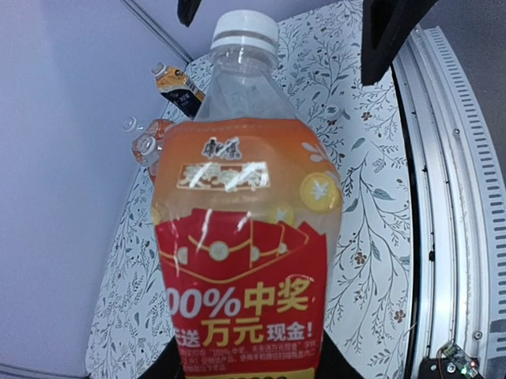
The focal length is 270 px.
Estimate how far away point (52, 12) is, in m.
0.537
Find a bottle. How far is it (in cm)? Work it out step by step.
Pixel: (247, 211)
Opposite edges: (154, 193), (341, 195)
Size in the image = √((341 - 154)² + (195 - 193)²) = 187 px
True size ≈ 4.8 cm
Distance = focal length · true size / size in the image = 270 · 4.8 / 187 = 6.9 cm
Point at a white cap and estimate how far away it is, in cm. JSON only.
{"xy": [251, 28], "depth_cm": 9.6}
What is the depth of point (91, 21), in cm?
65.5
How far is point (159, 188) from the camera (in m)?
0.066
